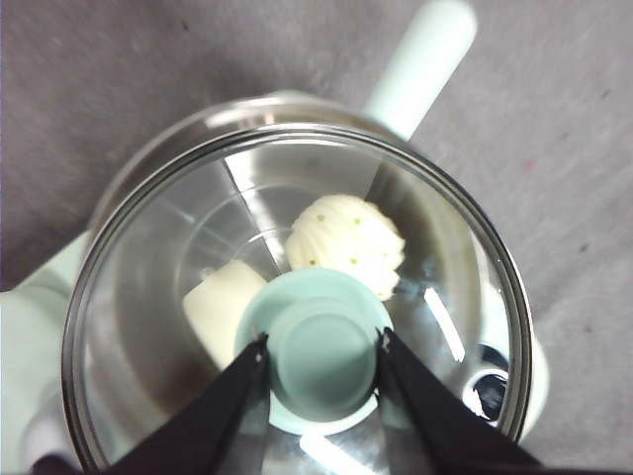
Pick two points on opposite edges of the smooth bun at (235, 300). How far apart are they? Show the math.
Real size ≈ 3.7 cm
Opposite edges: (197, 339), (260, 276)
Size in pixels = sqrt((260 - 197)^2 + (339 - 276)^2) = 89 px
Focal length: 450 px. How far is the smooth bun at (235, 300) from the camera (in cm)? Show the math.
Depth = focal length * real size / size in pixels = 450 * 3.7 / 89 = 18.7 cm
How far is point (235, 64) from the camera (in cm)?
32.1
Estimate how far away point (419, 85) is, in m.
0.212
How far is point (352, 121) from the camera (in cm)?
17.1
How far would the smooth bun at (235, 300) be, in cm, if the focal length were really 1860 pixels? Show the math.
Depth = focal length * real size / size in pixels = 1860 * 3.7 / 89 = 77.3 cm
